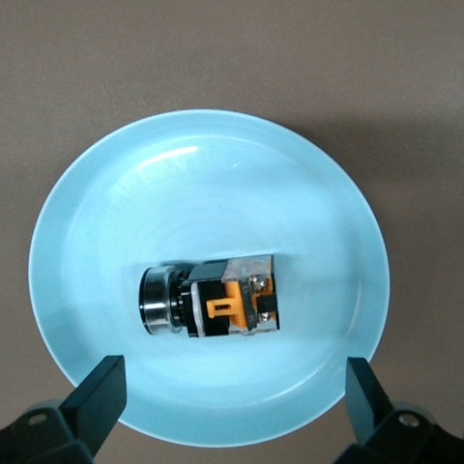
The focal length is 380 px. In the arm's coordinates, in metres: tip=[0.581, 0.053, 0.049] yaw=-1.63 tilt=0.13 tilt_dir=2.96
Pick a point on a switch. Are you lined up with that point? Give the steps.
Switch: pixel (213, 300)
Going straight down, the gripper lands at: (242, 328)
Gap right in the image ≈ -0.011 m
Gap up in the image ≈ 0.029 m
Image right, in the arm's axes = (cos(yaw), sin(yaw)) = (cos(-1.63), sin(-1.63)) = (-0.059, -0.998)
Image up, in the arm's axes = (-sin(yaw), cos(yaw)) = (0.998, -0.059)
Move = gap right × image right + gap up × image up = -0.011 × (-0.059, -0.998) + 0.029 × (0.998, -0.059) = (0.030, 0.009) m
Goal = tip + move = (0.581, 0.053) + (0.030, 0.009) = (0.611, 0.062) m
Length of the move = √(0.030² + 0.009²) = 0.031 m
Lined up (within 0.02 m)? 0.031 ≥ 0.02, so no
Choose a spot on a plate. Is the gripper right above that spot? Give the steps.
Plate: pixel (208, 174)
Going straight down, the gripper lands at: (242, 328)
Gap right in the image ≈ -0.014 m
Gap up in the image ≈ 0.086 m
Image right, in the arm's axes = (cos(yaw), sin(yaw)) = (cos(-1.63), sin(-1.63)) = (-0.059, -0.998)
Image up, in the arm's axes = (-sin(yaw), cos(yaw)) = (0.998, -0.059)
Move = gap right × image right + gap up × image up = -0.014 × (-0.059, -0.998) + 0.086 × (0.998, -0.059) = (0.087, 0.009) m
Goal = tip + move = (0.581, 0.053) + (0.087, 0.009) = (0.668, 0.062) m
Length of the move = √(0.087² + 0.009²) = 0.087 m
Lined up (within 0.02 m)? 0.087 ≥ 0.02, so no
